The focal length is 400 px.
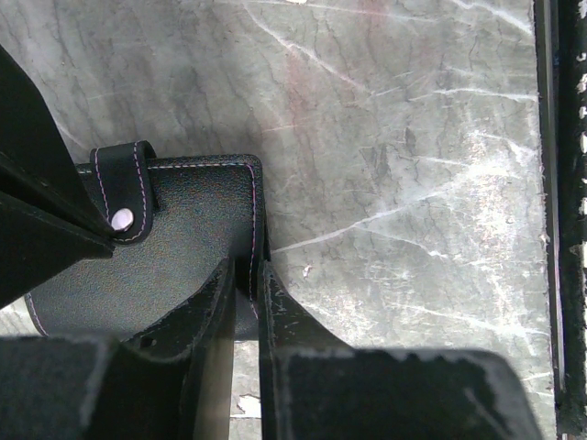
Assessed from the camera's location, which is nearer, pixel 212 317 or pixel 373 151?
pixel 212 317

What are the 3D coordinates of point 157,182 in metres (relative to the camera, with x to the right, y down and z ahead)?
(-0.050, -0.014, 0.142)

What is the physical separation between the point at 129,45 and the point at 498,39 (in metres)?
0.129

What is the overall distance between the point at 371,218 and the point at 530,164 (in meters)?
0.058

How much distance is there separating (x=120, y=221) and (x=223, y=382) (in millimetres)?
84

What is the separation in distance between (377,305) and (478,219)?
51 millimetres

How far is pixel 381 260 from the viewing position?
0.522ft

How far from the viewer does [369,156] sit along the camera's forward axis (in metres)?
0.148

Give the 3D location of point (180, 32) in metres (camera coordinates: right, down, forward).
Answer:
(-0.041, -0.069, 0.142)

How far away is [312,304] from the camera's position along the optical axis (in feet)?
0.550

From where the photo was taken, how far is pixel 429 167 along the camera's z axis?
0.483 feet

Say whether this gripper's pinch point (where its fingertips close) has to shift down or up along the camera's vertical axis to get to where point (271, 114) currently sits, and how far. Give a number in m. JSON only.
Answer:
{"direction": "up", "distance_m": 0.058}

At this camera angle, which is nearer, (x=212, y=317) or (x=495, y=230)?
(x=212, y=317)

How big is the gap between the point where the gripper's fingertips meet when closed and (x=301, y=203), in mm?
32

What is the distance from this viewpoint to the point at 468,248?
154 mm

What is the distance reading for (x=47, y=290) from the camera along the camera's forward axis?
155 mm

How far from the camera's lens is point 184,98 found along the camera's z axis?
148 millimetres

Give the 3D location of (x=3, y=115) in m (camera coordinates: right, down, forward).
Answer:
(-0.056, -0.020, 0.072)

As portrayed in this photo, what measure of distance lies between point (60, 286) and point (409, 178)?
143mm

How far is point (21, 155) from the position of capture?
3.11 inches

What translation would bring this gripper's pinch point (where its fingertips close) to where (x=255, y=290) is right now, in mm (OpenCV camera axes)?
(2, 8, 2)

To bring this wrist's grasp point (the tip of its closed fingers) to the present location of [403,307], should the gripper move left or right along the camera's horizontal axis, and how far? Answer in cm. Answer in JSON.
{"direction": "right", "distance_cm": 6.1}

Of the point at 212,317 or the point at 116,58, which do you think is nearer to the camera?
the point at 212,317

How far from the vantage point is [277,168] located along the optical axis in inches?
6.01

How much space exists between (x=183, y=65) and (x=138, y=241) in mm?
68
